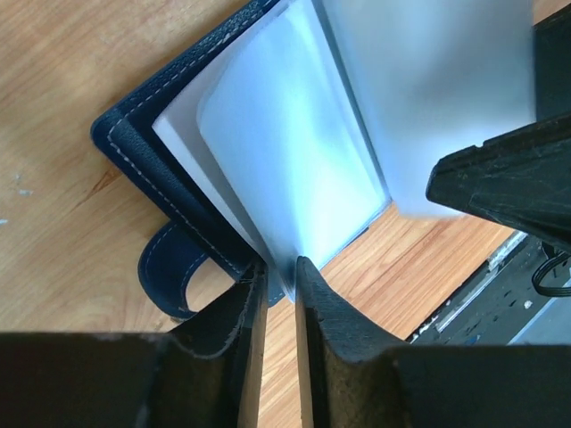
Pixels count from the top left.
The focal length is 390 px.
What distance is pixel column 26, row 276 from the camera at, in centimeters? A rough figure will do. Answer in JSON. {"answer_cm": 11}
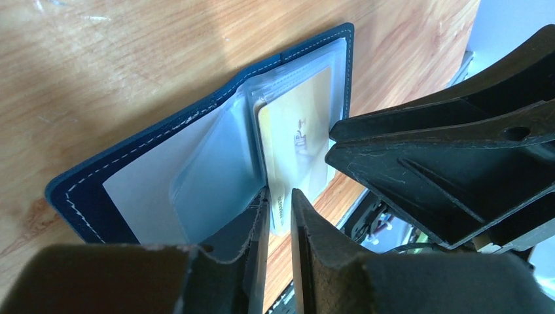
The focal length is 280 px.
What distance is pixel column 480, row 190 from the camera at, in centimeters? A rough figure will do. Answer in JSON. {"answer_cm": 14}
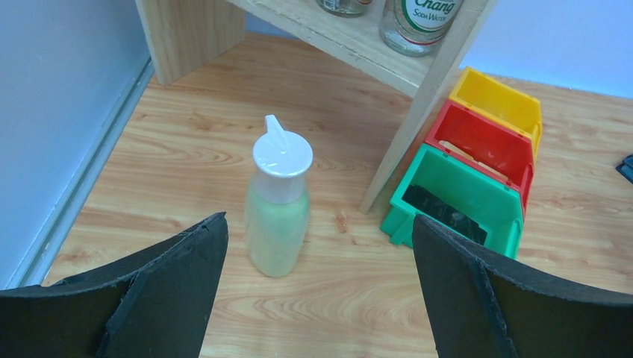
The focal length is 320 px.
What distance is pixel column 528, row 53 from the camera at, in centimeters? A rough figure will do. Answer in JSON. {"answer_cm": 71}
